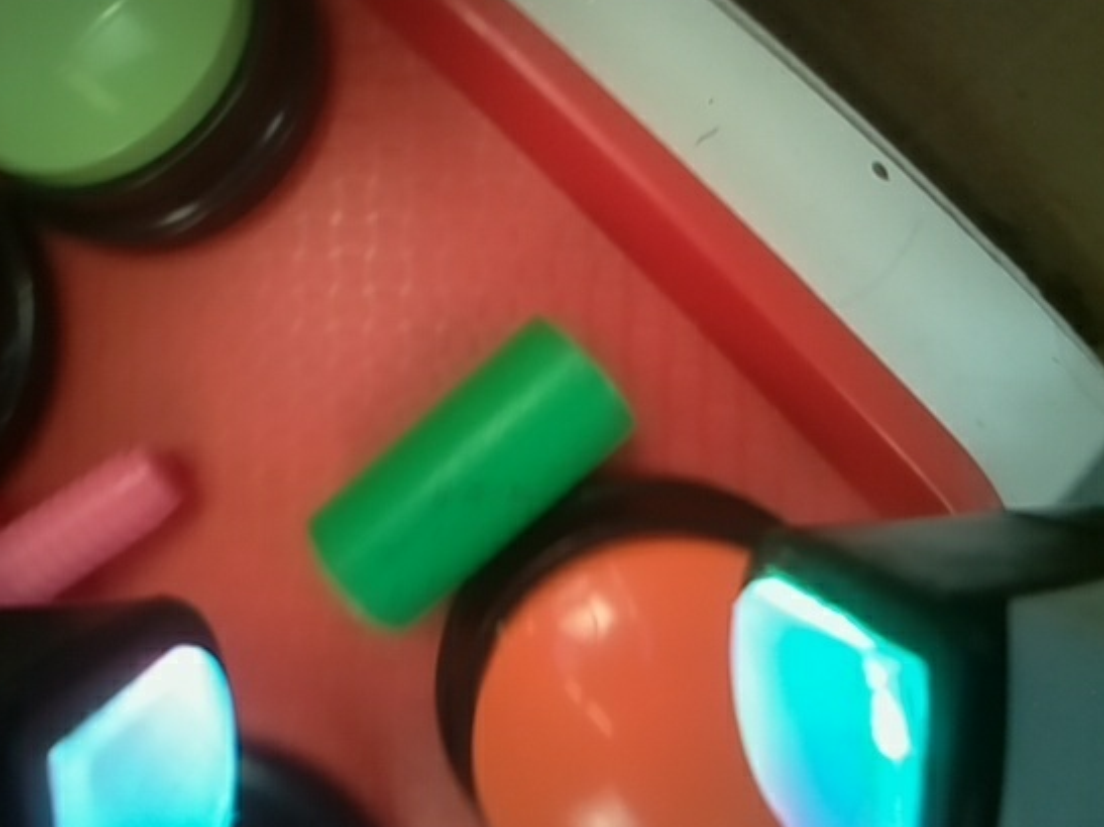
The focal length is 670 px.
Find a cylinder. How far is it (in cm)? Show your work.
Pixel: (469, 468)
Opposite edges: (338, 592), (598, 365)
Span in pixels = sqrt((598 - 338)^2 + (592 - 365)^2) = 345 px
Physical span ≈ 6.1 cm
Distance from the camera = focal length * physical span / span in pixels = 670 * 6.1 / 345 = 11.8 cm
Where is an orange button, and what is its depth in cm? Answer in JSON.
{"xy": [618, 711], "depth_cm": 11.0}
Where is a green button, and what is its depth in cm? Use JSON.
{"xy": [91, 41], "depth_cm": 12.2}
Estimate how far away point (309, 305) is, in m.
0.15
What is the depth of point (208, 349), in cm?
15.1
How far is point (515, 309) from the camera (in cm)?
14.7
